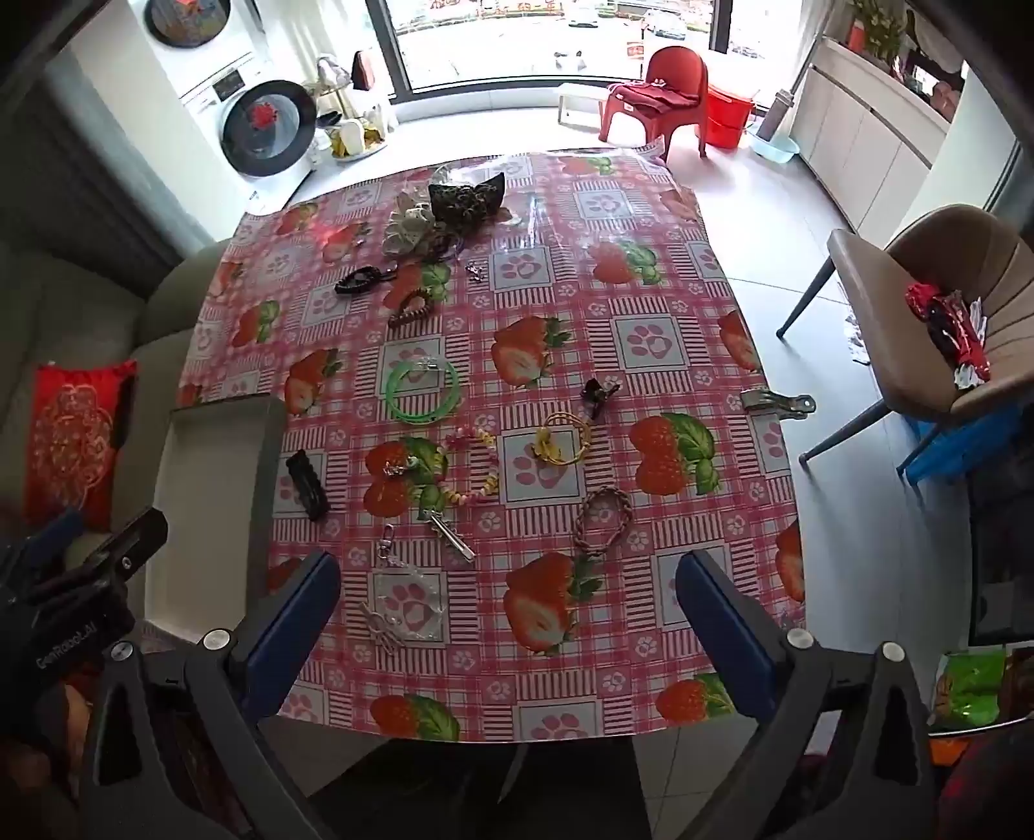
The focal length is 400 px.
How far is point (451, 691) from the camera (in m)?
0.295
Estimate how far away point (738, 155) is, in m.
1.352
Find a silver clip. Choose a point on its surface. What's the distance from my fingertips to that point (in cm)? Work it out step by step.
Where the fingertips would meet: pixel (509, 550), depth ≈ 12.9 cm
Silver clip: pixel (436, 520), depth ≈ 34.5 cm
Forward = object depth - fingertip depth = 34.5 - 12.9 = 21.6 cm
Right of the fingertips ≈ -6.3 cm
Down from the fingertips ≈ 3.4 cm
Straight-line distance = √(forward² + right² + down²) = √(21.6² + (-6.3)² + 3.4²) = 22.8 cm
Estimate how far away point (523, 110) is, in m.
1.635
